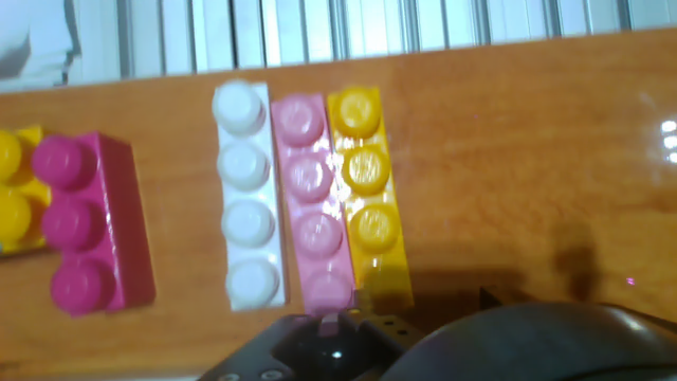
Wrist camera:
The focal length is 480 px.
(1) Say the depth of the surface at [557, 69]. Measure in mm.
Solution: 301
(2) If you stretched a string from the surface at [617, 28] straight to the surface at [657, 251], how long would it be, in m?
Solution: 0.142
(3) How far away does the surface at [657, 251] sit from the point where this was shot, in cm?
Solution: 29.1
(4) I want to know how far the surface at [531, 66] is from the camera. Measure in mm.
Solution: 301
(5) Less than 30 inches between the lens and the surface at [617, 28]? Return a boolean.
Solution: True
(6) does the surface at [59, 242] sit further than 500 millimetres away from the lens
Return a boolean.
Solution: False
